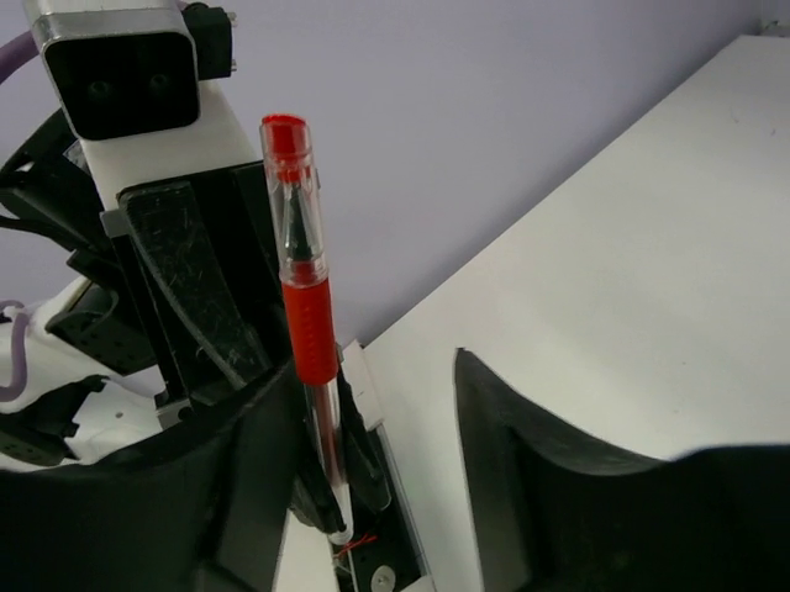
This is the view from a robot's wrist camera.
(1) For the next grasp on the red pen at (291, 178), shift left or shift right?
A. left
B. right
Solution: A
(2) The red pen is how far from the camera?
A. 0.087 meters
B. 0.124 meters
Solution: A
